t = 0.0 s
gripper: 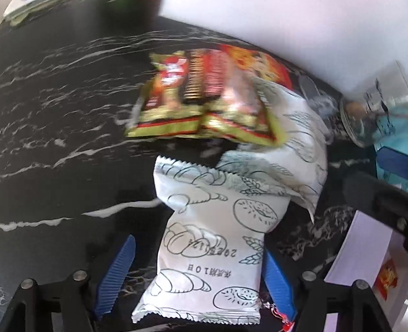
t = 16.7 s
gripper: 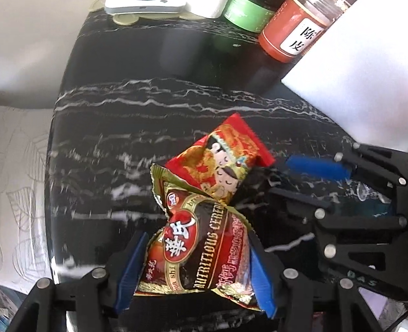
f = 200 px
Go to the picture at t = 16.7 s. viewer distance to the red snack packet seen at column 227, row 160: 13.9 cm
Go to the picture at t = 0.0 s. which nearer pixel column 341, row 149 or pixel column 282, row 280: pixel column 282, row 280
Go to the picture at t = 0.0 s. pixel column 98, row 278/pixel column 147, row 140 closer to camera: pixel column 98, row 278
